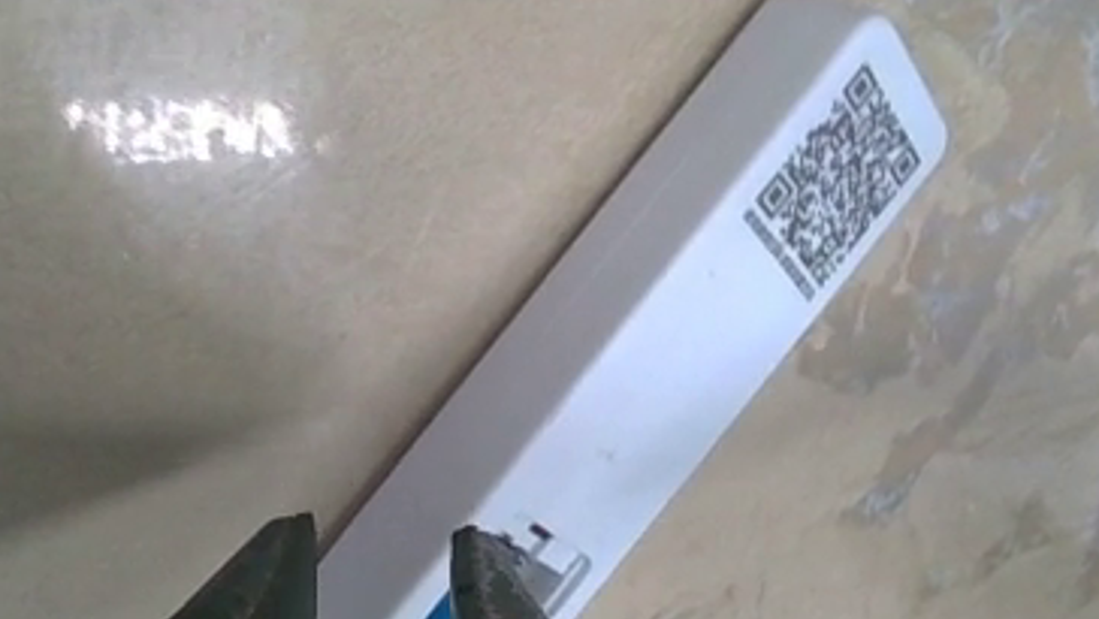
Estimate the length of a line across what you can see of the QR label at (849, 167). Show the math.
True size ≈ 2.8 cm
Edge pixels: (776, 259), (894, 113)
Size in pixels = √((894 - 776)² + (259 - 113)²) = 188 px
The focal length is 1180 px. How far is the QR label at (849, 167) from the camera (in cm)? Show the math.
Depth = focal length · true size / size in pixels = 1180 · 2.8 / 188 = 17.6 cm
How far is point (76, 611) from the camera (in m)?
0.161
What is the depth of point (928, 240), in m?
0.229
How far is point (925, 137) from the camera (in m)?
0.182
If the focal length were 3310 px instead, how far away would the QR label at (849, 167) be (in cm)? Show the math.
Depth = focal length · true size / size in pixels = 3310 · 2.8 / 188 = 49.3 cm
